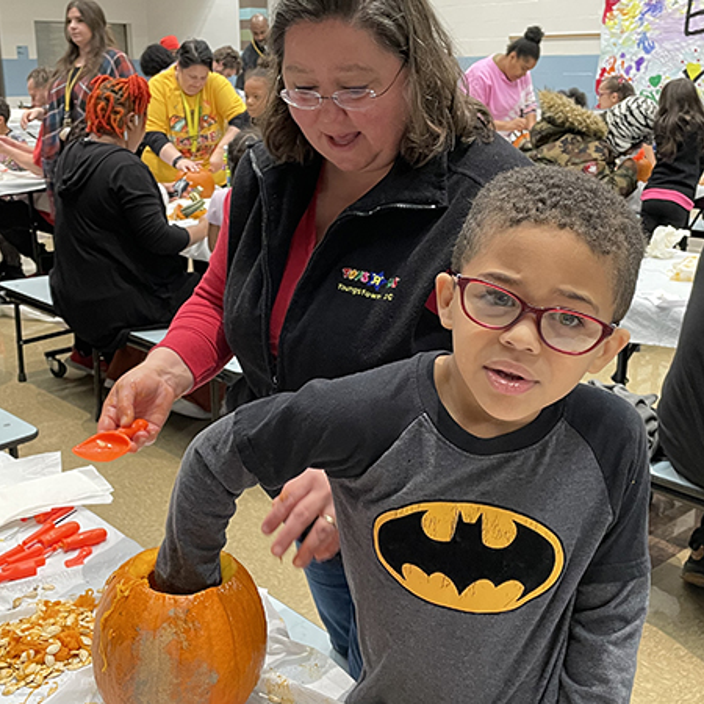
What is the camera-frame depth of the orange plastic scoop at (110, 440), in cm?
126.9
